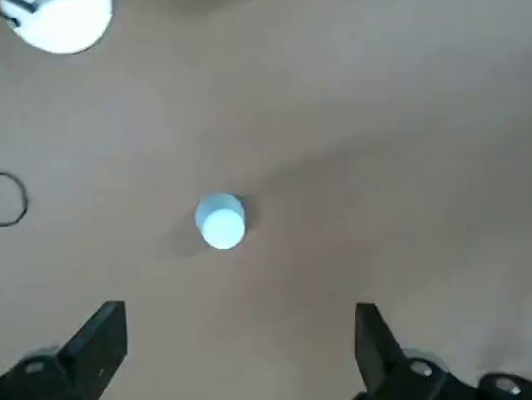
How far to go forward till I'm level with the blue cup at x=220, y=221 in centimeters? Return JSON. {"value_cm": 37.5}
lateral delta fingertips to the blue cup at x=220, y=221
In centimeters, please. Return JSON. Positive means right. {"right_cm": -5.6}
